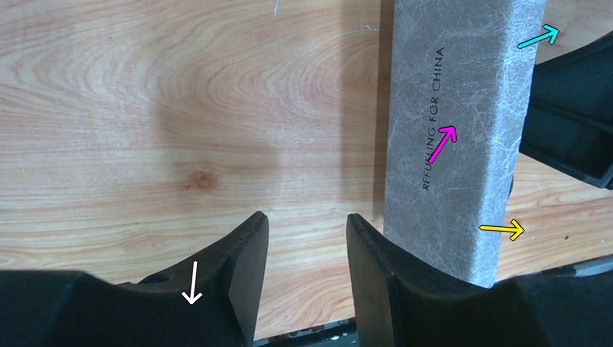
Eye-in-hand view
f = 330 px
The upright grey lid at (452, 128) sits 0.15 m from the camera.
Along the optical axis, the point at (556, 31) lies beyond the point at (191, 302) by 0.18 m.
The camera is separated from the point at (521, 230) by 0.29 m.
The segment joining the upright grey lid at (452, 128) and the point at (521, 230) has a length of 0.20 m.
